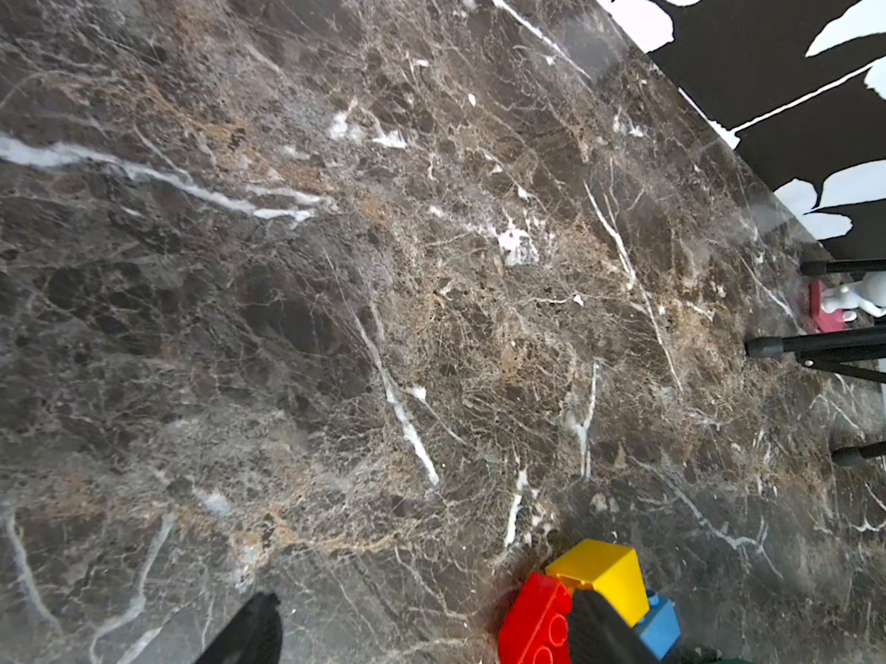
Operator: From the camera's view, if the gripper moved a little leftward, would the space between it and the yellow brick at (599,565) get larger or smaller?
Robot: Larger.
Operator: Which way, right or left, should a helper shove the small red plastic brick at (535,628), as seen by the camera, so the gap between it and the gripper grows?
Robot: Right.
